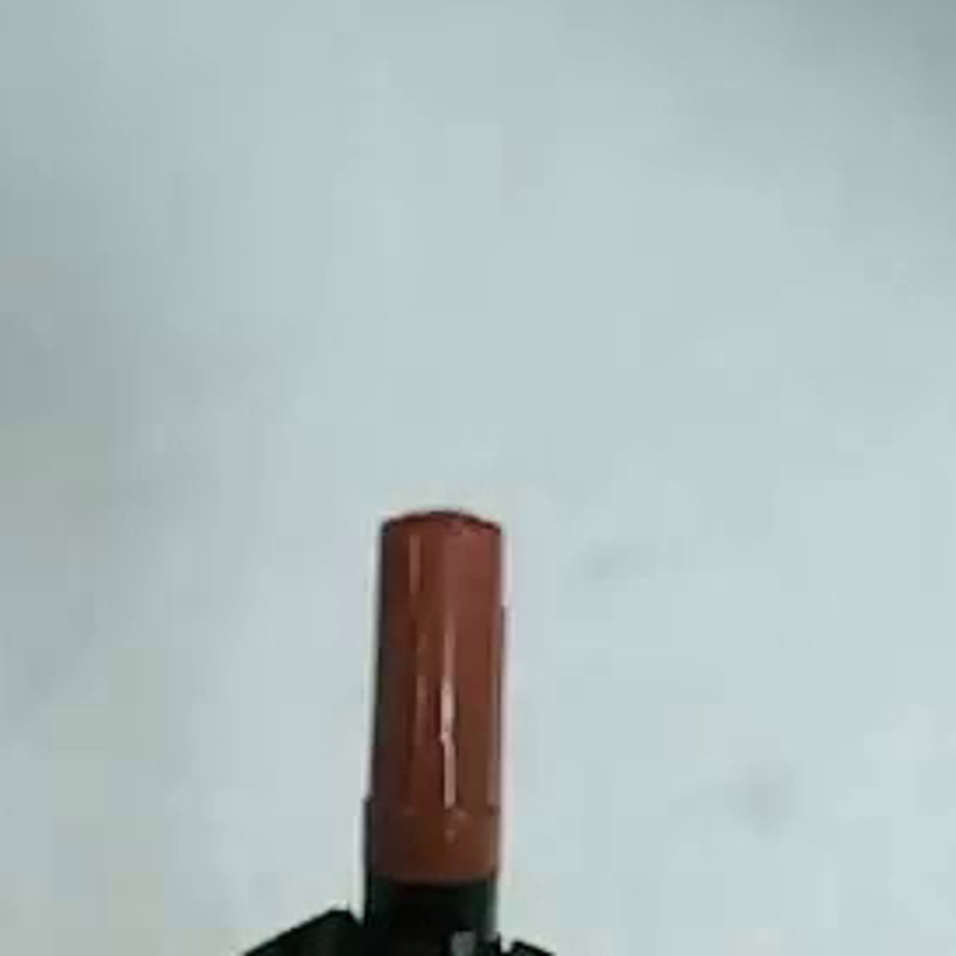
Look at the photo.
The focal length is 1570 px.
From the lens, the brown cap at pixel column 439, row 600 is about 12.9 centimetres away.
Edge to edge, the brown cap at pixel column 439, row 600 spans 1.0 centimetres.
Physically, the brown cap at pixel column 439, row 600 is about 3.0 centimetres in length.
